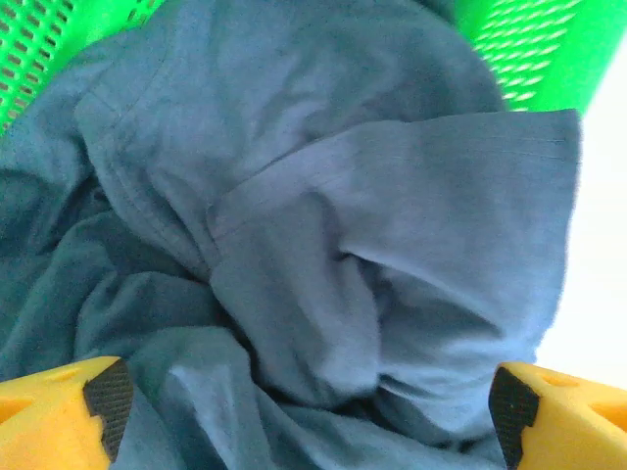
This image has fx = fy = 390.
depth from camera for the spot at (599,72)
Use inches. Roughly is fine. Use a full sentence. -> In this image, the depth of the spot at (599,72) is roughly 6 inches.
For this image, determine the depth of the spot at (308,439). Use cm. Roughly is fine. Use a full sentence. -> The range from the camera to the spot at (308,439) is 13 centimeters.
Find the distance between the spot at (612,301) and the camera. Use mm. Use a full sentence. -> From the lens, the spot at (612,301) is about 257 millimeters away.
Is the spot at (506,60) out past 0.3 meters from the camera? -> No
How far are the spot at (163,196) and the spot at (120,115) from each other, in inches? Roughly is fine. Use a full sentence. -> Between the spot at (163,196) and the spot at (120,115), the distance is 2 inches.
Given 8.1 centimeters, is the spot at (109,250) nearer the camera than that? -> No
